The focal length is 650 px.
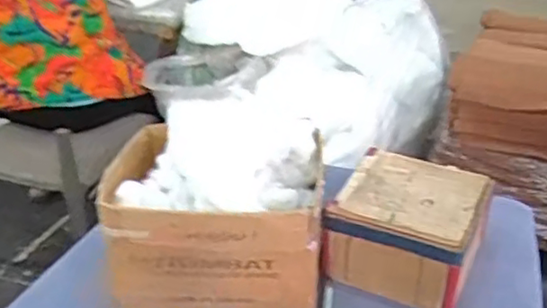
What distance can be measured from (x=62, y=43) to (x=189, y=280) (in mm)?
1444

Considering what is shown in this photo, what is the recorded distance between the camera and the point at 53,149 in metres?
1.96

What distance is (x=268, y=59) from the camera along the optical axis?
2.17 m

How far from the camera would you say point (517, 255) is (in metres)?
1.06

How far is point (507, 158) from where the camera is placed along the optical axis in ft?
6.41

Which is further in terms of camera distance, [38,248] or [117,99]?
[38,248]

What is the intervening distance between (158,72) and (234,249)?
1.55 meters

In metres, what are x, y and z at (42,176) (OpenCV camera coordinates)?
(-0.715, 0.071, 2.040)

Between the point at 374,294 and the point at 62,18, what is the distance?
1543 millimetres

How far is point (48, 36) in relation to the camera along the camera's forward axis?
6.898ft

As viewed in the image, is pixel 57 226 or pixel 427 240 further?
pixel 57 226

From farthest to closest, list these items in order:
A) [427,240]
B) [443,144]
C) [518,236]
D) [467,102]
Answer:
[443,144], [467,102], [518,236], [427,240]

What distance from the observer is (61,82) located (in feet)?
7.22

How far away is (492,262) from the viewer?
1038 millimetres

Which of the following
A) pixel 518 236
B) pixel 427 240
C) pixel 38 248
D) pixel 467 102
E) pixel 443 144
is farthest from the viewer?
pixel 38 248

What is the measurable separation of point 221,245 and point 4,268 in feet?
5.78

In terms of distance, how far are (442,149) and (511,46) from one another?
48.8 centimetres

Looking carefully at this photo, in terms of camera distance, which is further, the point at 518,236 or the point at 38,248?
the point at 38,248

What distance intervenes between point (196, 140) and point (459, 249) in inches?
16.54

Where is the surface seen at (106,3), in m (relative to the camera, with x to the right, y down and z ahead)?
(-0.601, -0.543, 2.364)

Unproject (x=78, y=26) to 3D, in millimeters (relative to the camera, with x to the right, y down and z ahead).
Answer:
(-637, -417, 2150)

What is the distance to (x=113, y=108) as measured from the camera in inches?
87.88

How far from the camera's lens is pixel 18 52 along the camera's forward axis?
7.033 feet
